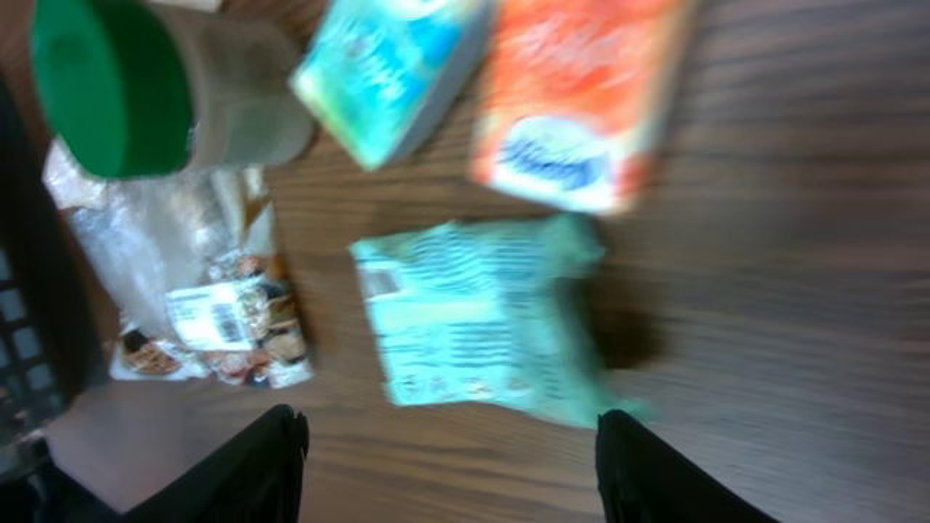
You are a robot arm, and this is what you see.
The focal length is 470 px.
Robot, how far forward along the tool axis is the green cap from your fingertips (mm)?
86 millimeters ahead.

Operator question: is the green cap on the right of the gripper? Return a boolean.
false

need the TCP aimed at the green cap, camera frame up or down?
Nudge it up.

